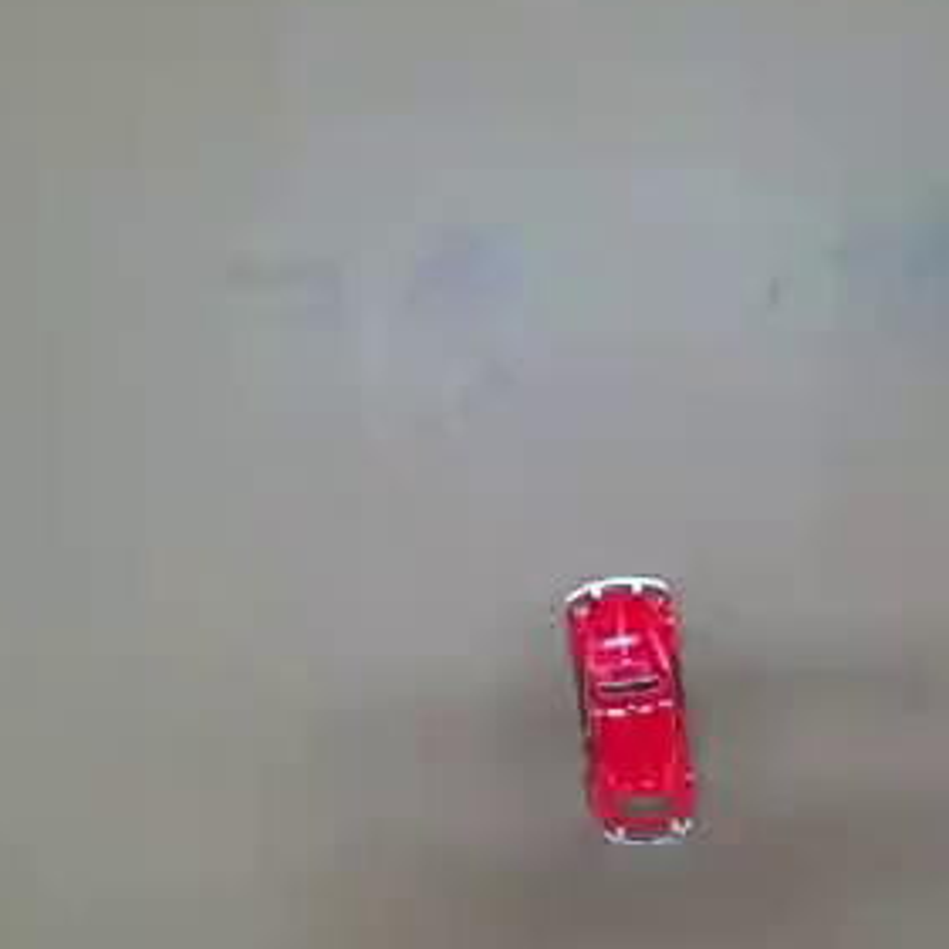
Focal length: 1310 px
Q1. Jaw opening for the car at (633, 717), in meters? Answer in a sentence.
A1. From the image, the width of the car at (633, 717) is estimated at 0.043 meters.

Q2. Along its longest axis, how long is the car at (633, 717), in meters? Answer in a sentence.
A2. The overall length of the car at (633, 717) works out to 0.114 meters.

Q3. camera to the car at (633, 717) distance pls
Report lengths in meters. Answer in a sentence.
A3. The camera depth at the car at (633, 717) is 0.536 meters.

